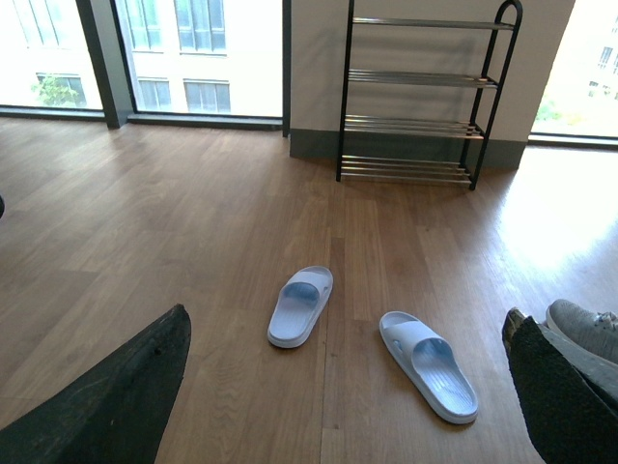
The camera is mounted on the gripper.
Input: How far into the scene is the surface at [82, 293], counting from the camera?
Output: Looks like 85.7cm.
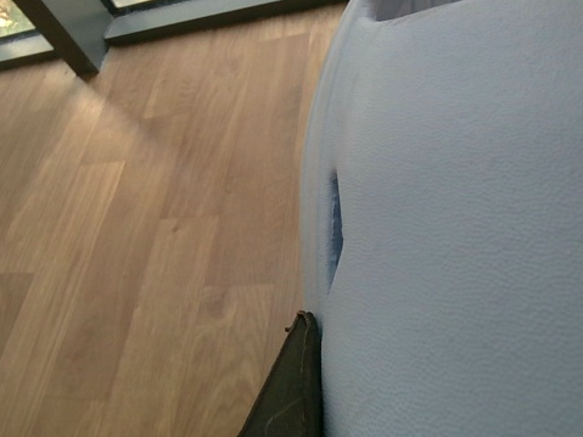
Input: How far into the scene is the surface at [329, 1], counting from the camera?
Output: Looks like 7.6cm.
